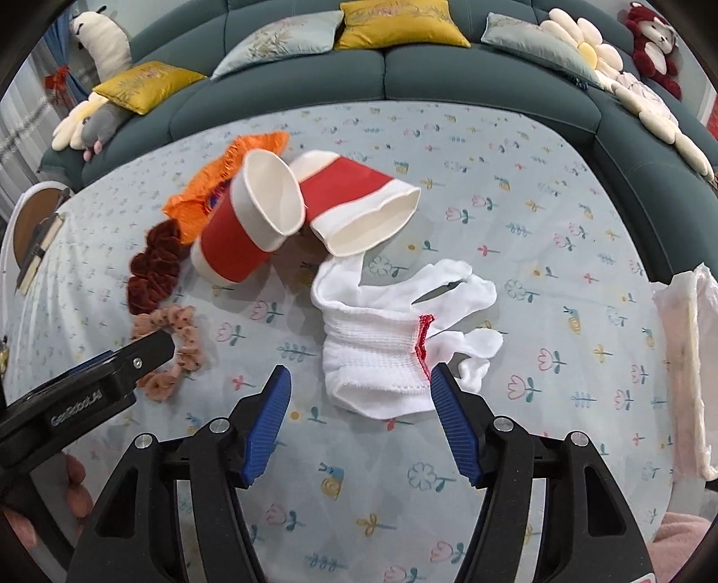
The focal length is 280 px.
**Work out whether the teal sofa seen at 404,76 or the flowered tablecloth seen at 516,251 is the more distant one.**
The teal sofa.

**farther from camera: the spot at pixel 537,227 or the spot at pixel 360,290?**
The spot at pixel 537,227.

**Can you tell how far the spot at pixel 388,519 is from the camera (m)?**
~0.118 m.

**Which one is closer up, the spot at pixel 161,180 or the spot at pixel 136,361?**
The spot at pixel 136,361.

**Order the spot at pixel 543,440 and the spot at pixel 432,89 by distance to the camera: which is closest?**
The spot at pixel 543,440.

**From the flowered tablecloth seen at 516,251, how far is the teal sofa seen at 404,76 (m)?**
~0.652 m.

